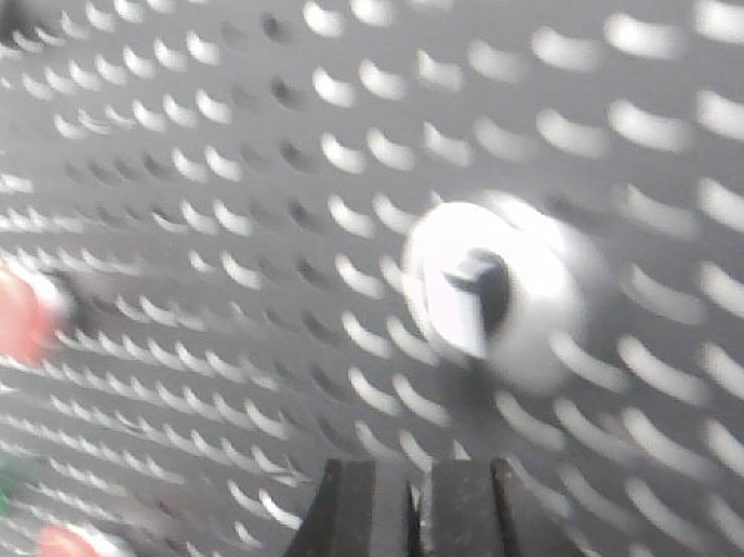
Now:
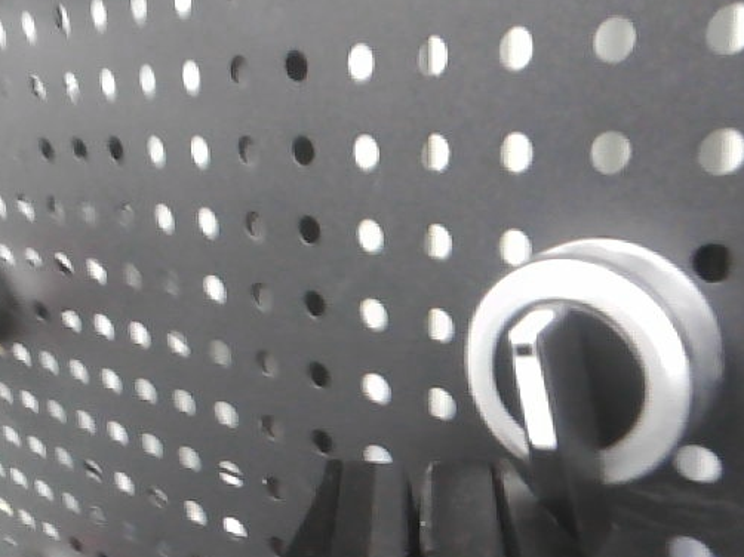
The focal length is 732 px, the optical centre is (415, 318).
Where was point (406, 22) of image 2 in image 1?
[350, 47]
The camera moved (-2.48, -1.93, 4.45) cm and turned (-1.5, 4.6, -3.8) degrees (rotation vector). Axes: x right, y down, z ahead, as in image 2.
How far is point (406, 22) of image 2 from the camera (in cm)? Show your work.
Match in image 1: (350, 47)
Lens distortion: small
Without the rotation = (350, 47) rotated by (1.5, -4.6, 3.8) degrees = (308, 17)
Parallax in x = 308 - 406 = -98 px
Pixels from centre = 308 - 415 = -107 px
Depth = (focal length · move right - pixels from centre · move ahead) / parallax = (732 · (-2.48) - (-107) · 4.45) / (-98) = (-1815.36 - (-476.15)) / (-98) = -1339.21 / (-98) = 13.7 cm
